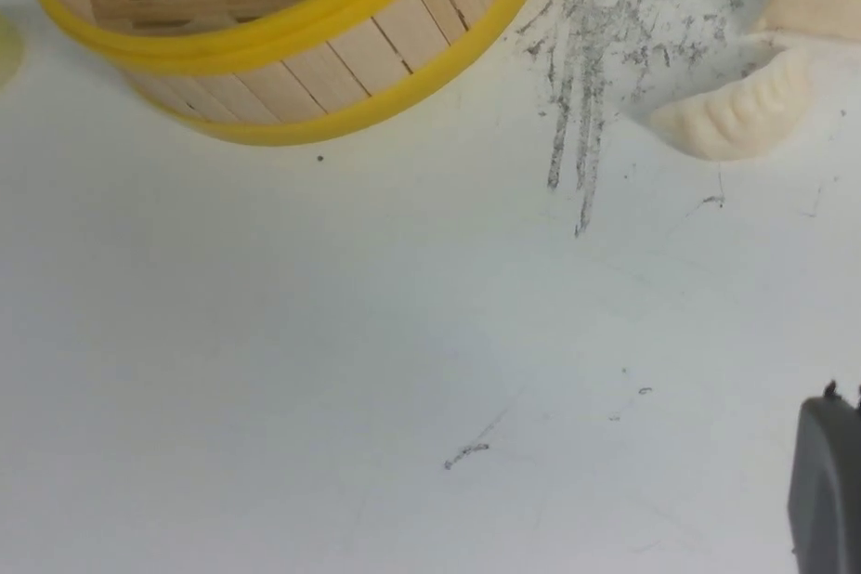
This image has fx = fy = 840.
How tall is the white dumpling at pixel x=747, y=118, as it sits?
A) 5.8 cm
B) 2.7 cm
B
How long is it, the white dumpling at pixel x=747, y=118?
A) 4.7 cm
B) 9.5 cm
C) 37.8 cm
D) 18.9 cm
A
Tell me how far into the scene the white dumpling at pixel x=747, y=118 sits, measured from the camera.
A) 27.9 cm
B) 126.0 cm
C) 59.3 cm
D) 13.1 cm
A
